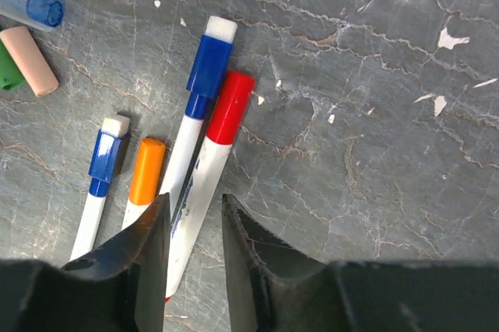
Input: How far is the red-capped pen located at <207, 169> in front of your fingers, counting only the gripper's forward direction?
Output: The fingertips would draw even with the red-capped pen located at <207, 169> after a forward move of 0.01 meters.
